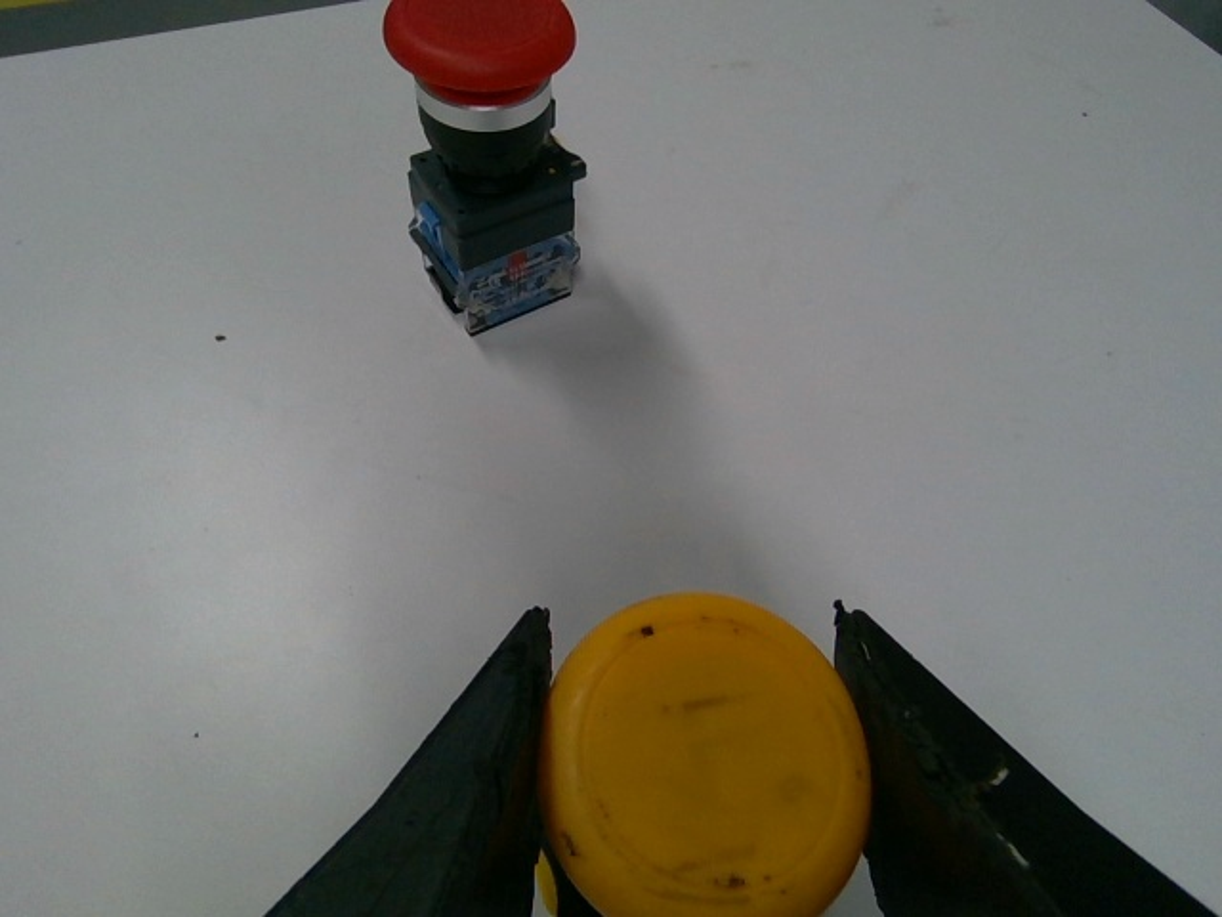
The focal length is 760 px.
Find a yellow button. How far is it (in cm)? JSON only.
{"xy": [707, 765], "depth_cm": 7.9}
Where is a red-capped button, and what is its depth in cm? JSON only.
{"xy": [489, 52], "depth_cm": 14.4}
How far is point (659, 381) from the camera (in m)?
0.201
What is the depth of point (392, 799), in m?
0.067
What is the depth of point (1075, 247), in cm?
24.4
